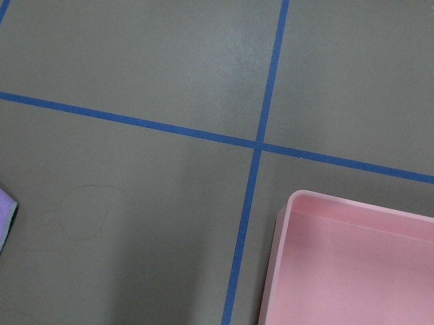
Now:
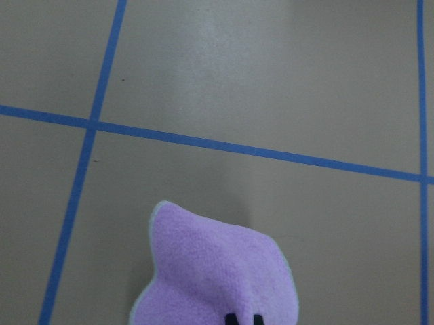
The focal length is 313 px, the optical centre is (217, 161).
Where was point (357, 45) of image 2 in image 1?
[212, 22]
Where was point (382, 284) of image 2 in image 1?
[193, 237]
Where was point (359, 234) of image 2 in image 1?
[178, 191]
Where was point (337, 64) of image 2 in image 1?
[188, 40]
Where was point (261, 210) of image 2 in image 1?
[91, 163]
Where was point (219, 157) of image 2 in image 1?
[63, 117]
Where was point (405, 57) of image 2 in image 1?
[262, 32]
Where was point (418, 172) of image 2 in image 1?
[253, 139]
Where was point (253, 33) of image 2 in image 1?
[114, 15]
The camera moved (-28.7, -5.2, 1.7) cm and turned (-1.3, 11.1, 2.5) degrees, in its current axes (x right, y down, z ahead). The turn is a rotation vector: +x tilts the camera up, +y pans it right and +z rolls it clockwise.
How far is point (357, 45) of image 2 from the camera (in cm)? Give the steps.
Same point in image 1: (212, 22)
Lens distortion: small
Corrected for the turn = (212, 22) rotated by (1.3, -11.1, -2.5) degrees = (143, 12)
Shift in x = 143 − 357 = -214 px
Pixels from centre = 143 − 217 = -74 px
Depth = (focal length × move right − pixels from centre × move ahead) / shift = (313 × (-28.7) − (-74) × 1.7) / (-214) = (-8983.1 − (-125.8)) / (-214) = -8857.3 / (-214) = 41.4 cm
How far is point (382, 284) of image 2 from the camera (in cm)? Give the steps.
Same point in image 1: (193, 237)
Lens distortion: small
Corrected for the turn = (193, 237) rotated by (1.3, -11.1, -2.5) degrees = (134, 234)
Shift in x = 134 − 382 = -248 px
Pixels from centre = 134 − 217 = -83 px
Depth = (focal length × move right − pixels from centre × move ahead) / shift = (313 × (-28.7) − (-83) × 1.7) / (-248) = (-8983.1 − (-141.1)) / (-248) = -8842 / (-248) = 35.7 cm
